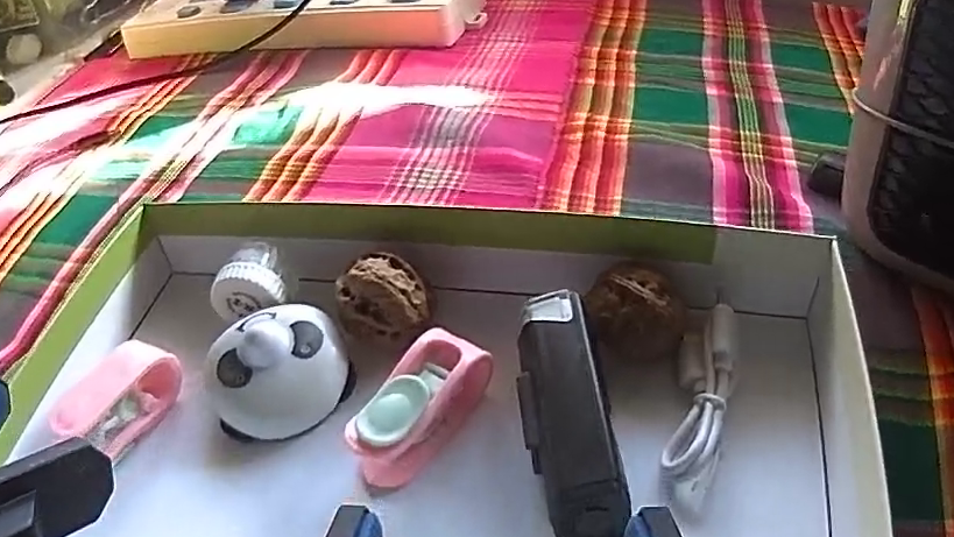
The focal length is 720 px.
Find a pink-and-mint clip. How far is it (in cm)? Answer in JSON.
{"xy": [428, 397], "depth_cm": 18.6}
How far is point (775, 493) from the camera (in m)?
0.182
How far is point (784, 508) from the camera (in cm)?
17.8
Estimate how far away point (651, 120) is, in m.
0.315
